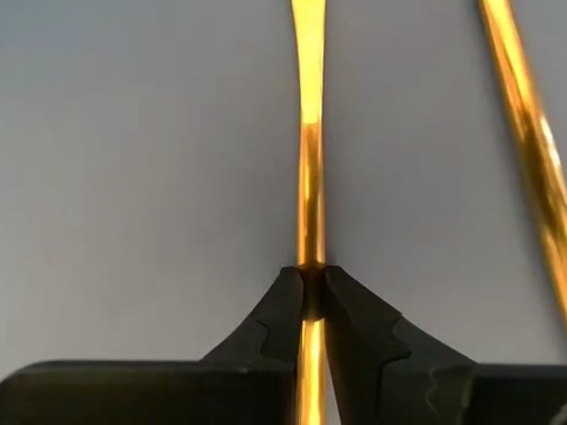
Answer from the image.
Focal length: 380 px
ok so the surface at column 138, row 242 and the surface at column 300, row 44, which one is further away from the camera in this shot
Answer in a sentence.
Comparing the surface at column 138, row 242 with the surface at column 300, row 44, the object at greater depth is the surface at column 138, row 242.
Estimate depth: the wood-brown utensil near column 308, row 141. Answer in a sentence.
Judging by eye, the wood-brown utensil near column 308, row 141 is 11.8 centimeters from the camera.
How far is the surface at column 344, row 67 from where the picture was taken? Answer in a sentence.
The surface at column 344, row 67 has a depth from the camera of 11.6 centimeters.
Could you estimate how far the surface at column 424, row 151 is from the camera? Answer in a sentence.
The surface at column 424, row 151 sits 12.0 centimeters from the camera.
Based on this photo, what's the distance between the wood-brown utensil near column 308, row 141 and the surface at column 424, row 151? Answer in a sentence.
A straight line from the wood-brown utensil near column 308, row 141 to the surface at column 424, row 151 would be 3.6 centimeters long.
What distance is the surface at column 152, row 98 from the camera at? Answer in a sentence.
The surface at column 152, row 98 is at a depth of 12.3 centimeters.
